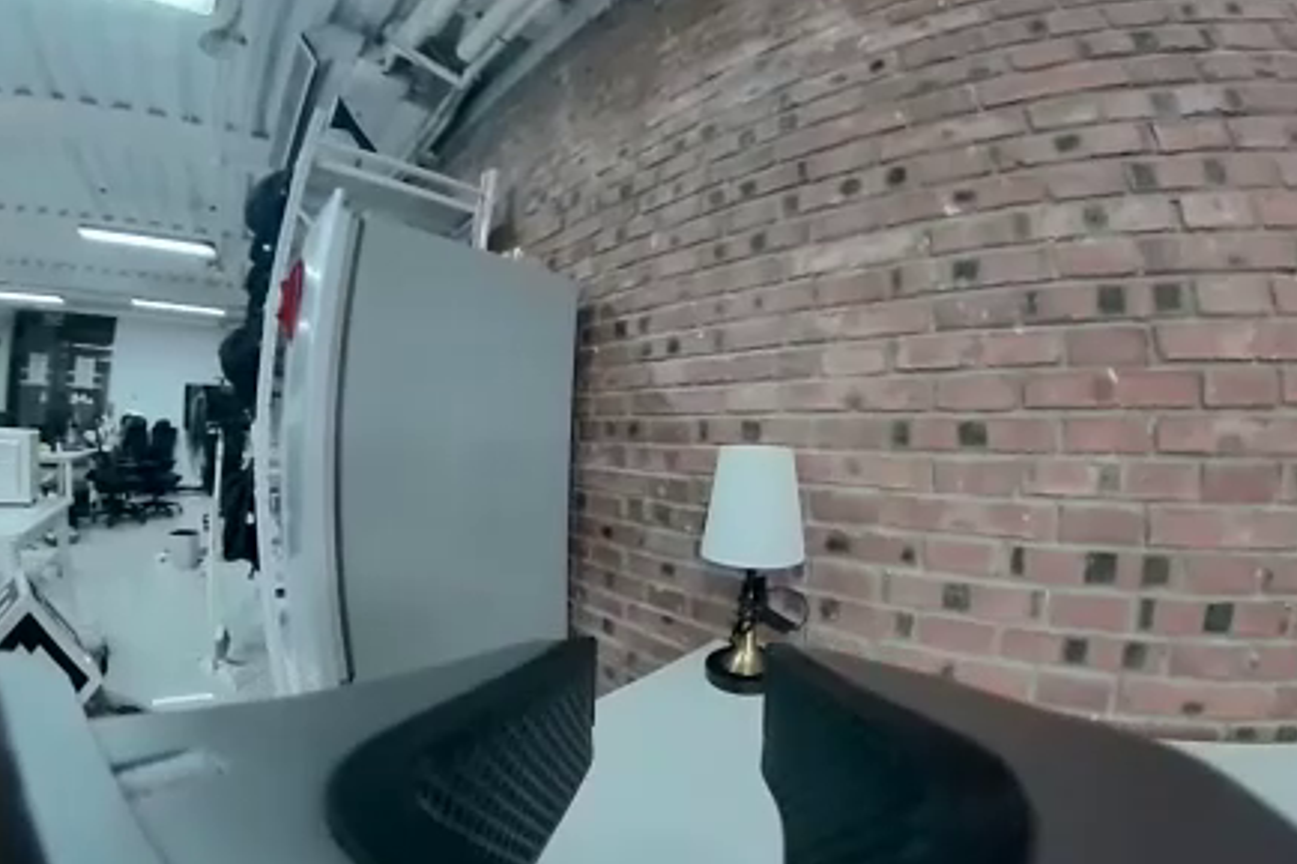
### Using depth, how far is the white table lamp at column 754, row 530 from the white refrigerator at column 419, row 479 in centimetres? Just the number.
57.5

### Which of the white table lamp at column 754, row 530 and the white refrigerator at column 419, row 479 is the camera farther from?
white refrigerator

